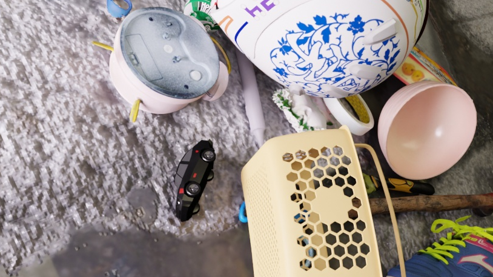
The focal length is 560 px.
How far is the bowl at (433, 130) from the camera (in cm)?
81.3
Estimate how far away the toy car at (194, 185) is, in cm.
58.8
